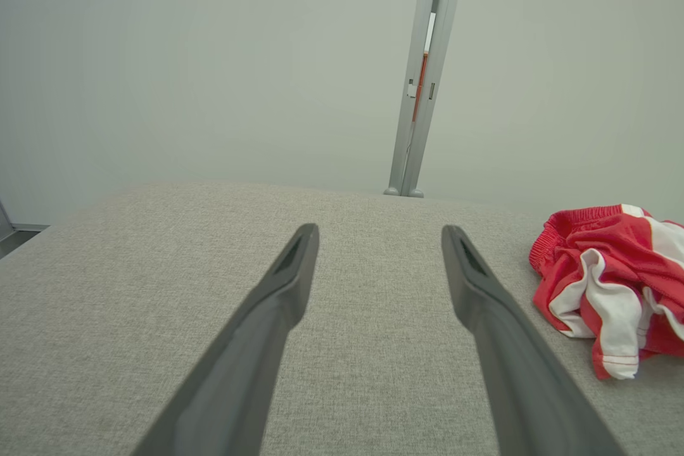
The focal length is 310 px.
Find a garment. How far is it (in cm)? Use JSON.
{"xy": [639, 290], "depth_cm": 22.6}
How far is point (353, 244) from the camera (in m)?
0.329
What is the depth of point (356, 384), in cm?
20.1
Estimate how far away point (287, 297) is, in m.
0.079
